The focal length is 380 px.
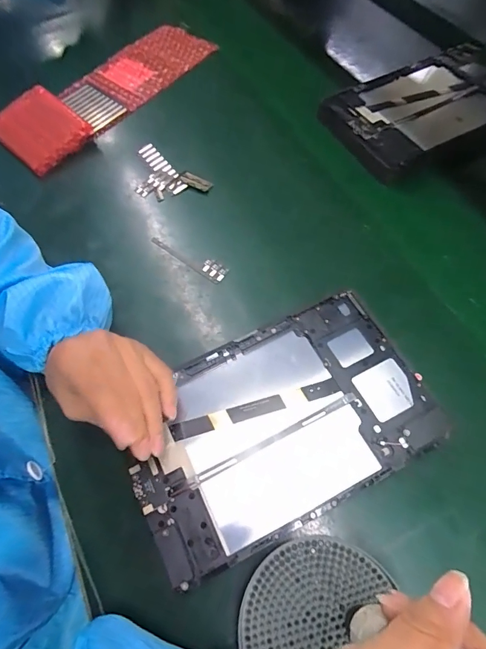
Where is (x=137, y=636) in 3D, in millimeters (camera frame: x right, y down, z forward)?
(-71, 210, 253)

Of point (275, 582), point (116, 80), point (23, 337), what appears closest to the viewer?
point (275, 582)

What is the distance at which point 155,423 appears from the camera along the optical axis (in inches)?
10.85

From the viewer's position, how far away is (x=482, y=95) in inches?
19.01

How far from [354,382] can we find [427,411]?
0.059 metres

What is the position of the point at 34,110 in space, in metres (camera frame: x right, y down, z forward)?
(-0.286, -0.293, 0.518)

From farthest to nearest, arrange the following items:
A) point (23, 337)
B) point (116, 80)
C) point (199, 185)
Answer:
point (116, 80)
point (199, 185)
point (23, 337)

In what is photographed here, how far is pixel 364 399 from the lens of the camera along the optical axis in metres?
0.309

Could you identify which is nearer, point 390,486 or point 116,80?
point 390,486

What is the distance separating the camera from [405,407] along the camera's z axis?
1.007 ft

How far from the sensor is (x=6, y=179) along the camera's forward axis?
53.0 cm

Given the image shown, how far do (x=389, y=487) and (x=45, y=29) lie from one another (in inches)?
33.39

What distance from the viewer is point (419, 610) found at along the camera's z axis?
16.5cm

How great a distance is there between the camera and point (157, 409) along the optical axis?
28.0 cm

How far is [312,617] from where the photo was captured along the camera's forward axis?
264mm

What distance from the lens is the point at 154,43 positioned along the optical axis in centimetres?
60.2

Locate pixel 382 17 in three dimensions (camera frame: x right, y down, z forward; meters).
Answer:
(0.232, -0.511, 0.645)

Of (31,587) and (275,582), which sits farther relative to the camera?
(31,587)

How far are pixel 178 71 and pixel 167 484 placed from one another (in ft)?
1.858

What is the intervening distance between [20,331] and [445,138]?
492 millimetres

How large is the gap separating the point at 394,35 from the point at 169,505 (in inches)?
29.84

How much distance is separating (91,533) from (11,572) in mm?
69

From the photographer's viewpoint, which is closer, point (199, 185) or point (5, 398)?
point (5, 398)
